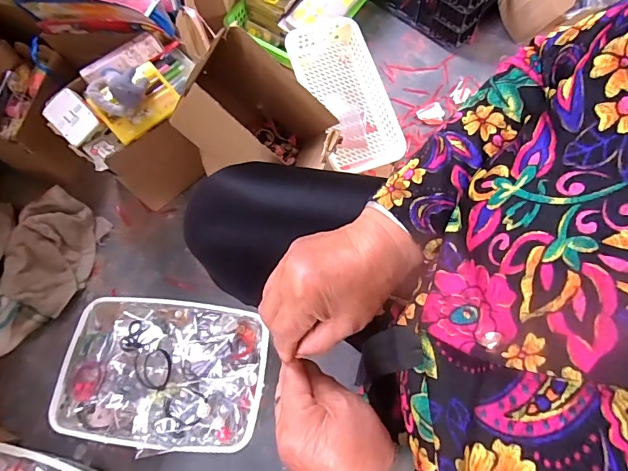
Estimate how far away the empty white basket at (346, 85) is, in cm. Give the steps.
Edge pixels: (317, 23), (374, 170)
True span ~ 27.3 cm
Span in pixels = sqrt((374 - 317)**2 + (170 - 23)**2) = 158 px
Focal length ~ 430 px
Depth = focal length * true span / span in pixels = 430 * 27.3 / 158 = 74.3 cm
